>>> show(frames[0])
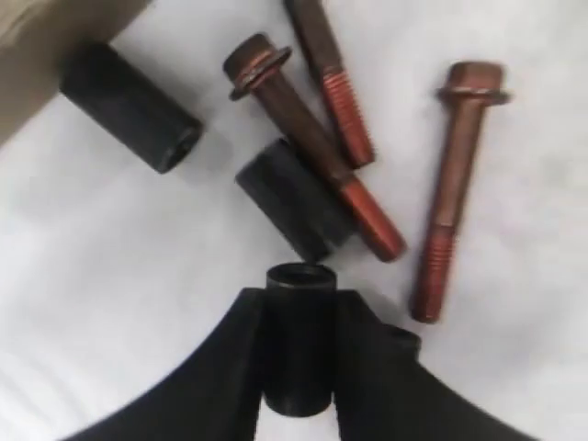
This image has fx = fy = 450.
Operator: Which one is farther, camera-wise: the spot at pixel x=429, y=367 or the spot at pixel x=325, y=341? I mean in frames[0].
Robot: the spot at pixel x=429, y=367
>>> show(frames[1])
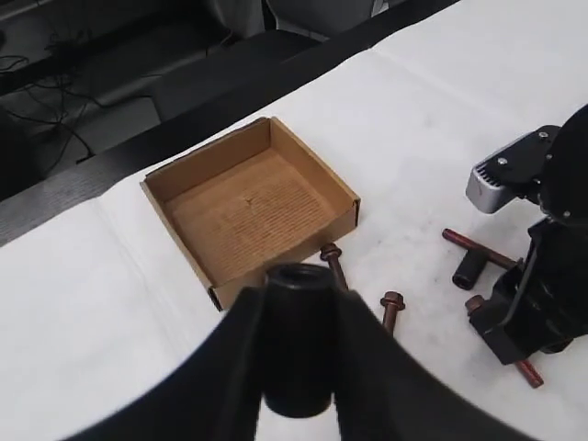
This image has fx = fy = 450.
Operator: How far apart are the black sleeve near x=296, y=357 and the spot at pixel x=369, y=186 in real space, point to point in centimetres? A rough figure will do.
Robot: 37 cm
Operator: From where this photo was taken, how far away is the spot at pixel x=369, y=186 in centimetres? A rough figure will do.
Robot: 46 cm
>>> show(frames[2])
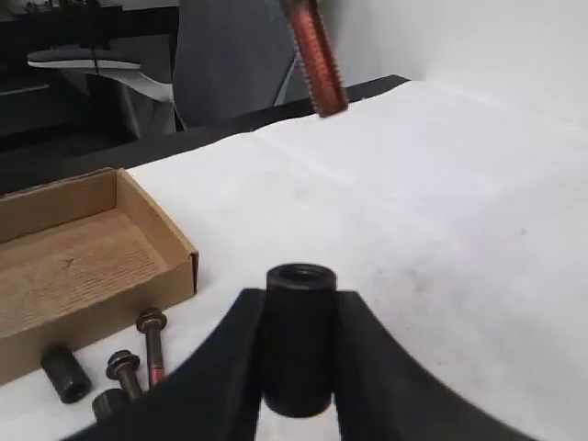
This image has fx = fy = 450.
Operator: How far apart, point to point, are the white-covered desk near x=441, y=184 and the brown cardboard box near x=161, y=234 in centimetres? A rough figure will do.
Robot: 31 cm
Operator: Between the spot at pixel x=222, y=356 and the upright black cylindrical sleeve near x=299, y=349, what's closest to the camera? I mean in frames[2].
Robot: the spot at pixel x=222, y=356
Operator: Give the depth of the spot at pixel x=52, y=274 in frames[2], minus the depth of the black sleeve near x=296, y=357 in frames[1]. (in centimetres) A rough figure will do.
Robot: 25 cm
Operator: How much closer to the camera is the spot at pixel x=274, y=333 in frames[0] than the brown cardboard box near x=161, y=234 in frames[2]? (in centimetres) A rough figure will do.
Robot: 27 cm
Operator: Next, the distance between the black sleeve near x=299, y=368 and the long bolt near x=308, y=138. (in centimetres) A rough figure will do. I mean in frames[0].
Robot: 6 cm
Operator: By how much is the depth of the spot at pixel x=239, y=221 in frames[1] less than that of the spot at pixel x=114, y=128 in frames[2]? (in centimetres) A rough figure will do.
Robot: 167 cm
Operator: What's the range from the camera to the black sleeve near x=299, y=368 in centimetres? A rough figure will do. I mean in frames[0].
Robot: 11 cm
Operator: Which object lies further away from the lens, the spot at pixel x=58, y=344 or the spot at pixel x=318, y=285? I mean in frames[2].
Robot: the spot at pixel x=58, y=344
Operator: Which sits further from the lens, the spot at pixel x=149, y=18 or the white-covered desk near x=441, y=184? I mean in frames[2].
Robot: the spot at pixel x=149, y=18
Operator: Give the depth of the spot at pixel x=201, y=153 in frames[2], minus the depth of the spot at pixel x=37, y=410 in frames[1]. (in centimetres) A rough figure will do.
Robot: 20 cm
